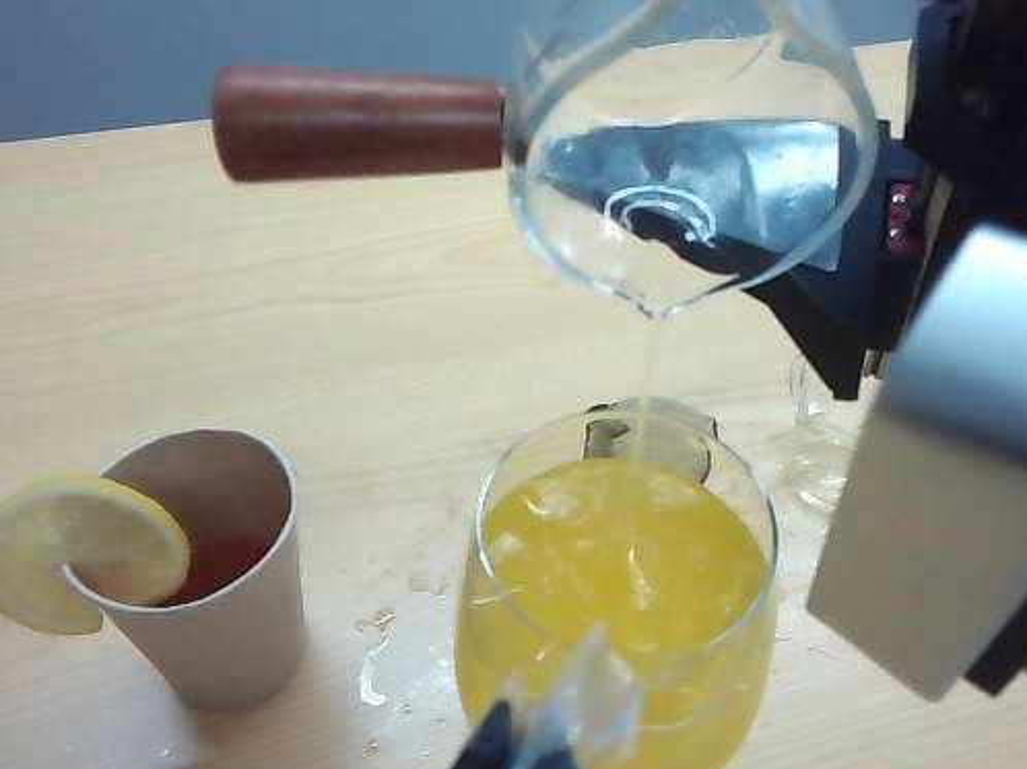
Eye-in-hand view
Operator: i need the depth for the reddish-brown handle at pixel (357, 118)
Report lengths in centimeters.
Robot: 15.2 cm
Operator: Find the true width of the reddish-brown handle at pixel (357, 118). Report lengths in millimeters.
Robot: 17 mm
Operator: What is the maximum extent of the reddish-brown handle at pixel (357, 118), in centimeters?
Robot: 4.5 cm
